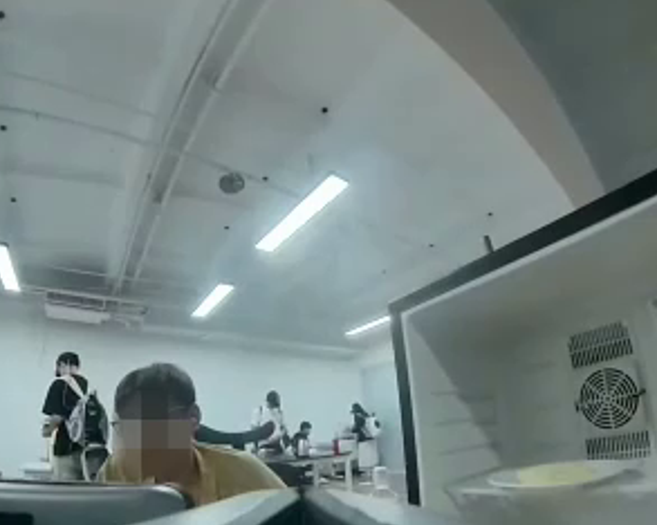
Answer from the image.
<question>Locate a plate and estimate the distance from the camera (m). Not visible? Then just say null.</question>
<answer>column 566, row 479, 0.26 metres</answer>
